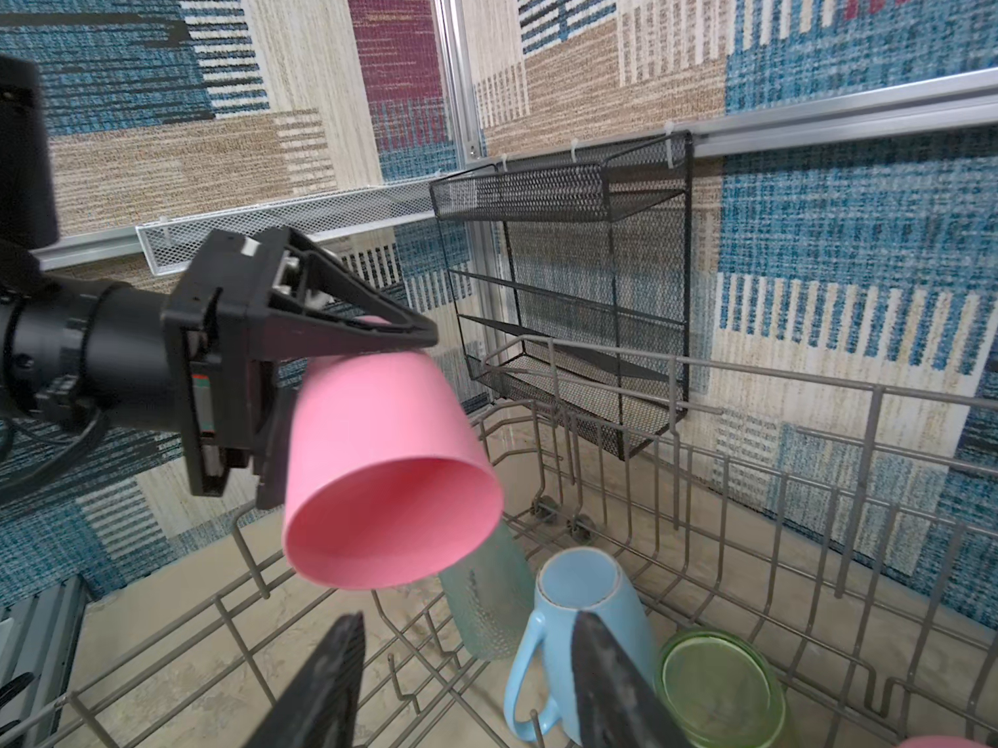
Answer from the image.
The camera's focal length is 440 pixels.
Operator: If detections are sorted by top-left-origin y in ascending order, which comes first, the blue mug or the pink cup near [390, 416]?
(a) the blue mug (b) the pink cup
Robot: (b)
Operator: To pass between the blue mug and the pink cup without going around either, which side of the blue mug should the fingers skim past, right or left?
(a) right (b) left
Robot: (b)
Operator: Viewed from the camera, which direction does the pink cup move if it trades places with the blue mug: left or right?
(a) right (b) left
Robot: (a)
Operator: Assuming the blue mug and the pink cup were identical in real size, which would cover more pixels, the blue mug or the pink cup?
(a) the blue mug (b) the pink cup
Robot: (b)
